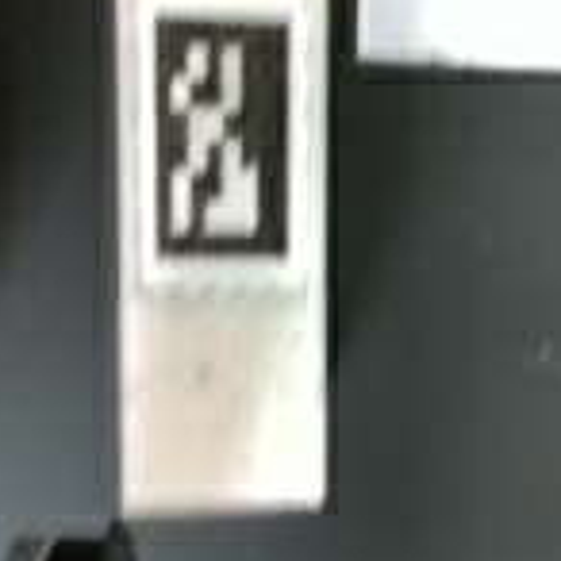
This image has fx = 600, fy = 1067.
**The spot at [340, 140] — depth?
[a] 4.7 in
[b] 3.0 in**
[a] 4.7 in

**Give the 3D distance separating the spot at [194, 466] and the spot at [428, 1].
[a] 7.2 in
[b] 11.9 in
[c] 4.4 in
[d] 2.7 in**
[d] 2.7 in

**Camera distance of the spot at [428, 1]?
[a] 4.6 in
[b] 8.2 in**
[a] 4.6 in

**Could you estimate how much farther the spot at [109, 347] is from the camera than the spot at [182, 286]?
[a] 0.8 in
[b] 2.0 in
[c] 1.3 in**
[c] 1.3 in

